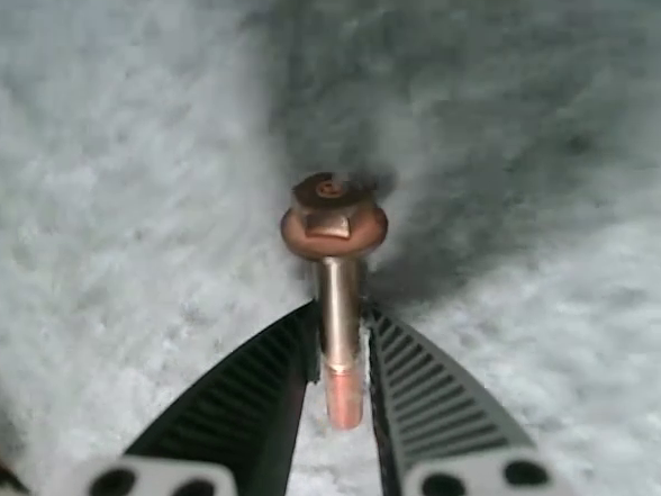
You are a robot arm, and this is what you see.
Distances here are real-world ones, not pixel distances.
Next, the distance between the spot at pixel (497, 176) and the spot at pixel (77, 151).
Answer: 9.4cm
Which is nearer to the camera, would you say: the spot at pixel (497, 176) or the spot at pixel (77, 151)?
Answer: the spot at pixel (497, 176)
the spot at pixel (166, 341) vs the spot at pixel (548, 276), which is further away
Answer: the spot at pixel (166, 341)
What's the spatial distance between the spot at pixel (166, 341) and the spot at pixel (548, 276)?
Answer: 10.3cm
